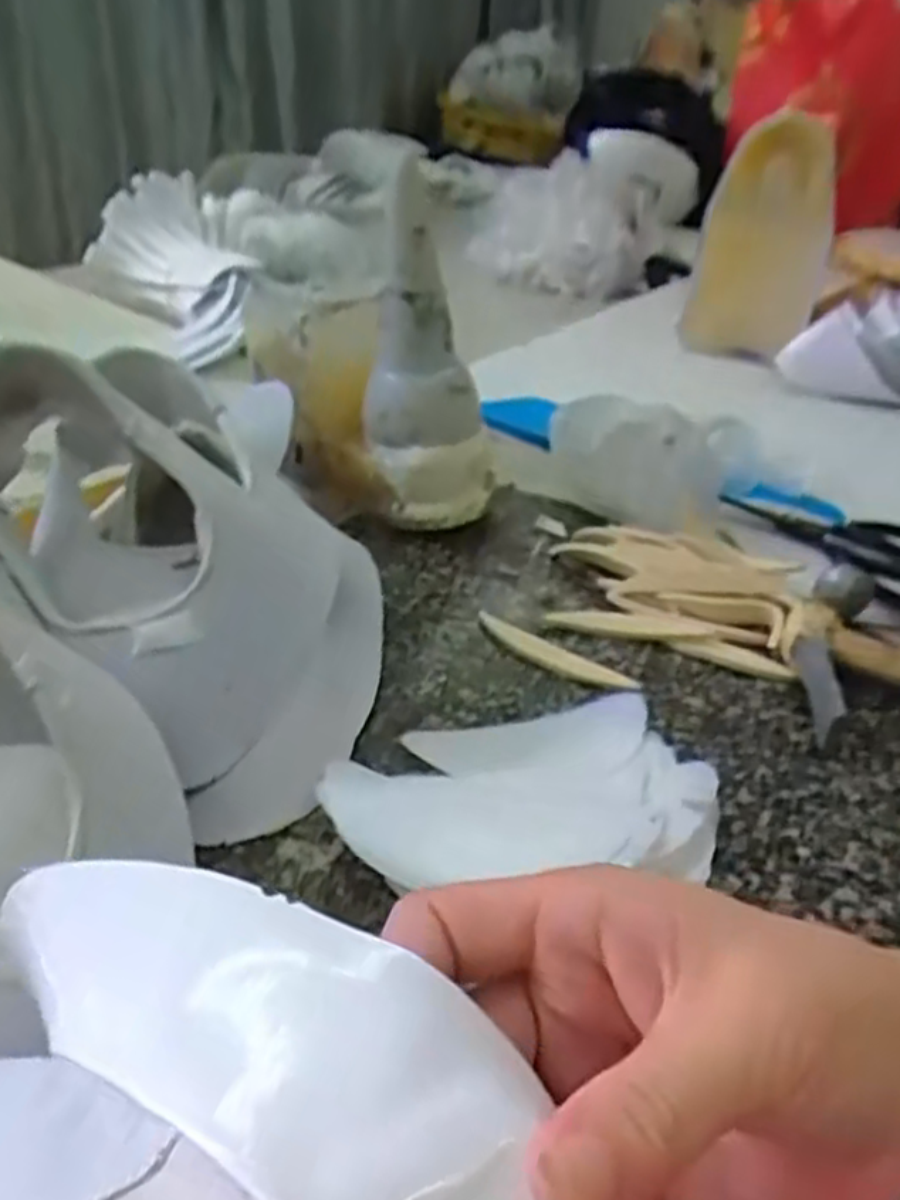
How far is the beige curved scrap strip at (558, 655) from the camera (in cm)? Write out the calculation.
Edge pixels: (478, 618), (639, 690)
Real span: about 8.9 cm
Span in pixels = sqrt((639 - 478)^2 + (690 - 618)^2) = 176 px
Focal length: about 930 px
Distance = focal length * real span / span in pixels = 930 * 8.9 / 176 = 47.0 cm
